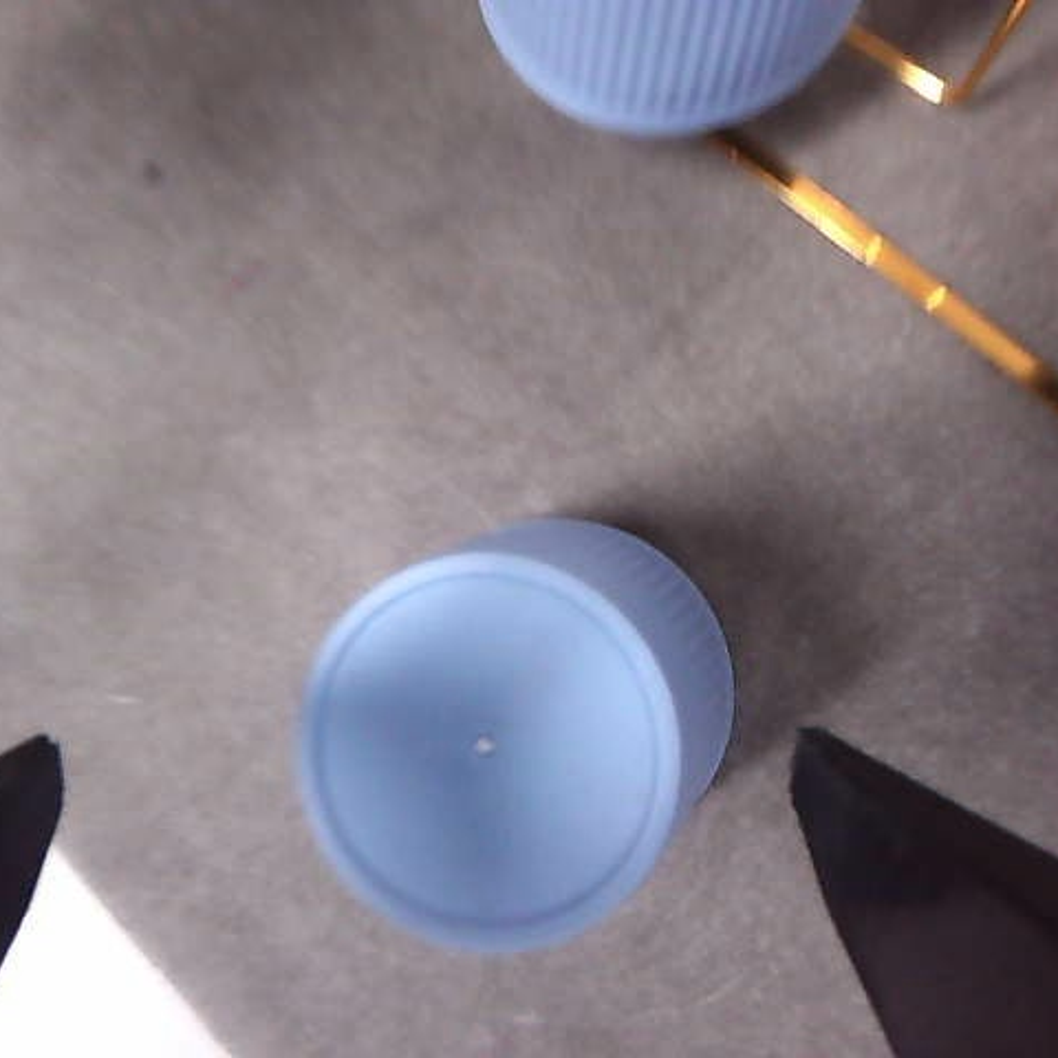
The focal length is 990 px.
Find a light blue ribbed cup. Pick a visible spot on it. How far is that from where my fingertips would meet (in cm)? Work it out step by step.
Where the fingertips would meet: at (433, 764), depth ≈ 12.3 cm
Light blue ribbed cup: at (523, 699), depth ≈ 14.1 cm
Forward = object depth − fingertip depth = 14.1 − 12.3 = 1.8 cm
Right of the fingertips ≈ 1.3 cm
Down from the fingertips ≈ -0.5 cm
Straight-line distance = √(forward² + right² + down²) = √(1.8² + 1.3² + (-0.5)²) = 2.3 cm
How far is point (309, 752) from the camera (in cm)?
14.8
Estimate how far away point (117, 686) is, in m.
0.27
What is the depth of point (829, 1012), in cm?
22.6
